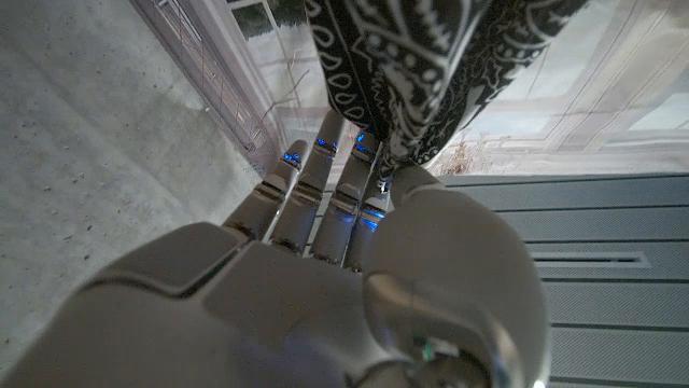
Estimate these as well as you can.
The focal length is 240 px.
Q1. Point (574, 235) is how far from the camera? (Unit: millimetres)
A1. 1337 millimetres

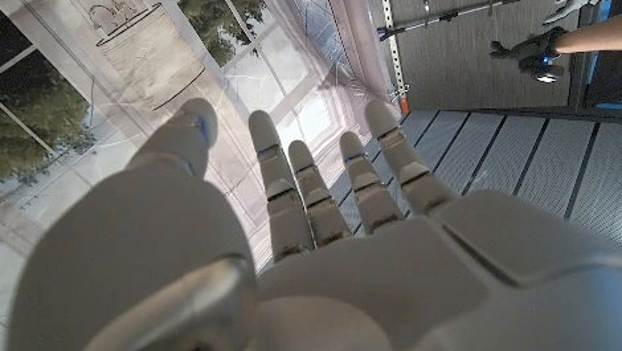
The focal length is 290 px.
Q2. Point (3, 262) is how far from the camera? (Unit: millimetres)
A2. 378 millimetres

